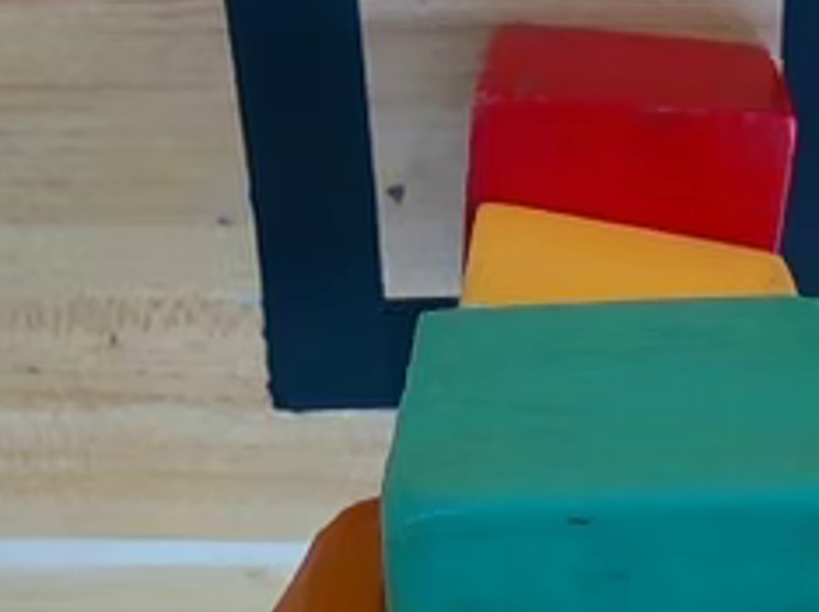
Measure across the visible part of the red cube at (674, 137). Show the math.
Real size ≈ 3.9 cm
Opposite edges: (472, 119), (793, 149)
Apparent size = √((793 - 472)² + (149 - 119)²) = 322 px
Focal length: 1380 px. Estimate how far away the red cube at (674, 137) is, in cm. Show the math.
Depth = focal length · real size / apparent size = 1380 · 3.9 / 322 = 16.7 cm
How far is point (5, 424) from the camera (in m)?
0.239
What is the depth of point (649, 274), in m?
0.163
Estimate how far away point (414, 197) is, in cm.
21.6
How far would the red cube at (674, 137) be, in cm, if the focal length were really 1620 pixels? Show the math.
Depth = focal length · real size / apparent size = 1620 · 3.9 / 322 = 19.6 cm
